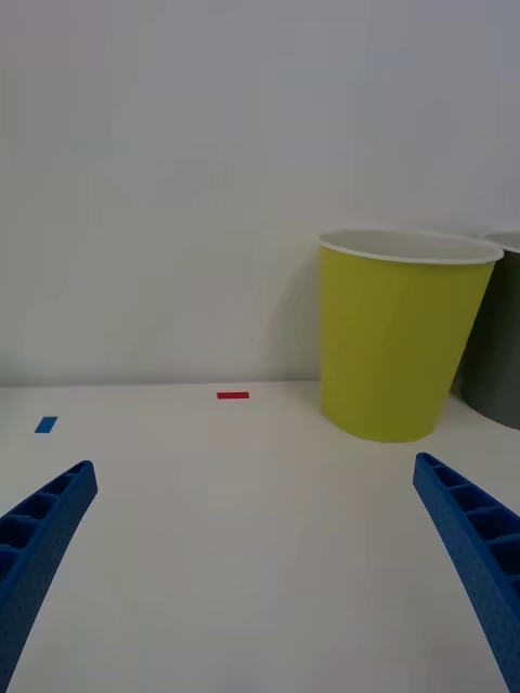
Question: How much is the width of the light green bin? Give it in cm. Tell me briefly.
Answer: The light green bin is roughly 16.8cm across.

Question: how long the light green bin in real life
Give it in cm. Tell me briefly.
Answer: The longest measurement of the light green bin is around 28.2cm.

